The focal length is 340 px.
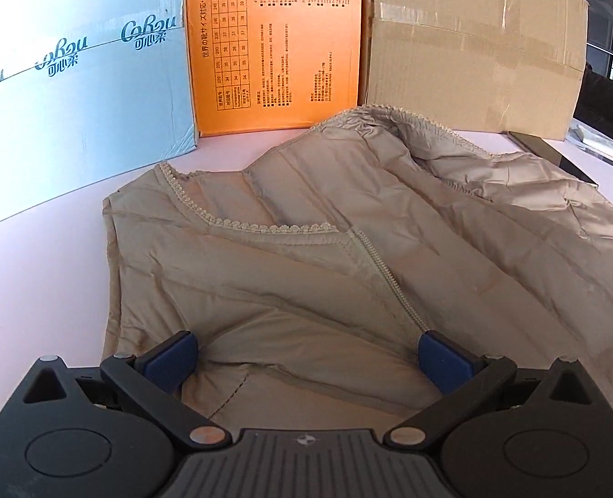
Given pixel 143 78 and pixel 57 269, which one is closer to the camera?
pixel 57 269

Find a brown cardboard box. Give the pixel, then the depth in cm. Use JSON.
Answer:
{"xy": [475, 44], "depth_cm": 34.7}

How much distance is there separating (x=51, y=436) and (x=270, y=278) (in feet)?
0.403

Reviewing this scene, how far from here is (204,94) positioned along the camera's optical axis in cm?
35.5

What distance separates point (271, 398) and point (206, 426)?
0.062 m

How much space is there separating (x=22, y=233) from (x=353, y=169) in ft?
0.993

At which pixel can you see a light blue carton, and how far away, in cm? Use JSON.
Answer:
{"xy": [55, 94], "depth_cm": 22.9}

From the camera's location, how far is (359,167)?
0.255m

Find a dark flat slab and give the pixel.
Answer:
[553,158]

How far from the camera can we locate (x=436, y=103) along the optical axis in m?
0.396

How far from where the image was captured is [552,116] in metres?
0.435

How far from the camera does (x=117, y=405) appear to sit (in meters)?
0.081

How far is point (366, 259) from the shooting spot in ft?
0.589

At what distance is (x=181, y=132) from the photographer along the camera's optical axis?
328mm

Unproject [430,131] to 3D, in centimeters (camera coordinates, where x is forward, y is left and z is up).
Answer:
(28.1, -11.2, 10.6)

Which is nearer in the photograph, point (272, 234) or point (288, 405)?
point (288, 405)

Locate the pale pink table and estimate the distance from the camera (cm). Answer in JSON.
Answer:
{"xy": [23, 304], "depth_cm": 16.9}

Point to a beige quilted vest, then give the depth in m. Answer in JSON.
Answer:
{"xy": [306, 249], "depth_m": 0.183}

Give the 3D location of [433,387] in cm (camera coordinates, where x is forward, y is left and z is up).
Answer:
(12.1, -5.0, -5.4)

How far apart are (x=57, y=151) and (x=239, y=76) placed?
21.6 cm

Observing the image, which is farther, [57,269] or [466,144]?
[466,144]

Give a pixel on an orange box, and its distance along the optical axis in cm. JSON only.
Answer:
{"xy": [274, 39], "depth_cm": 33.2}

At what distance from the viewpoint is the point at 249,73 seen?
351mm
